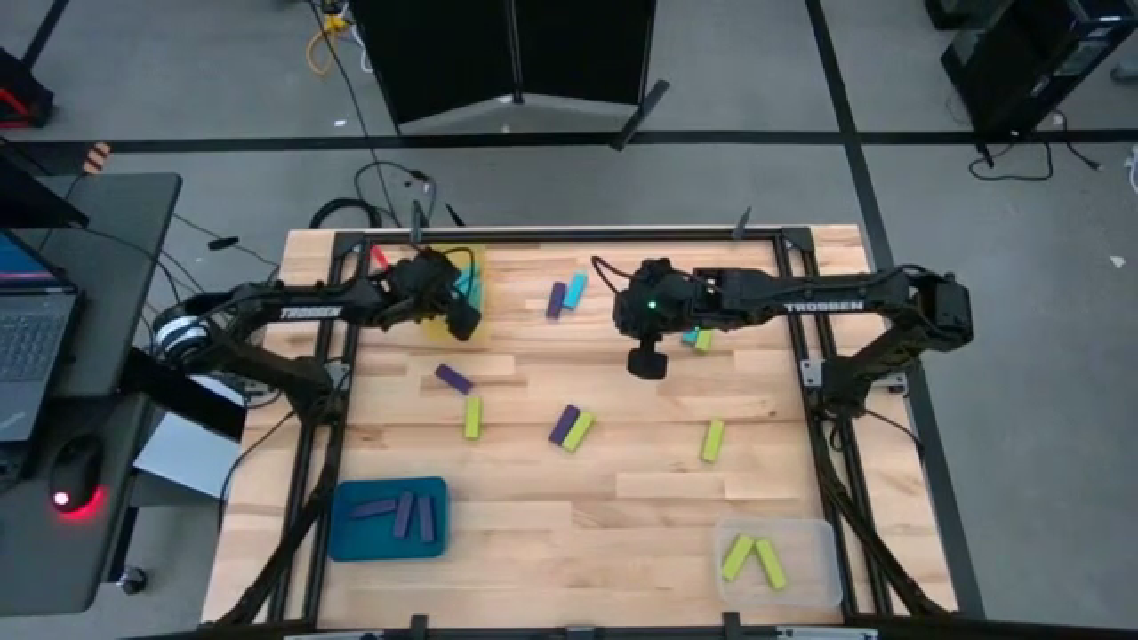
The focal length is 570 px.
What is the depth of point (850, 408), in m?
0.920
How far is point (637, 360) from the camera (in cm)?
86.8
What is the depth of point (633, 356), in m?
0.871
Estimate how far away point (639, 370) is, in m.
0.866
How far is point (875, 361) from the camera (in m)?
0.810
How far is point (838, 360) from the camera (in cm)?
91.2
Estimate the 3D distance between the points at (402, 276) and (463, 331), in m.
0.161
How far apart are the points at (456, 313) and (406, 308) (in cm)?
13.3
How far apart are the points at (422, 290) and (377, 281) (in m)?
0.068
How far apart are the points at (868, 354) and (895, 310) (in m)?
0.185
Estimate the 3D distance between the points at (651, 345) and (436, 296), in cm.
37.4
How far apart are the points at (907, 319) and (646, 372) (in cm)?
35.6
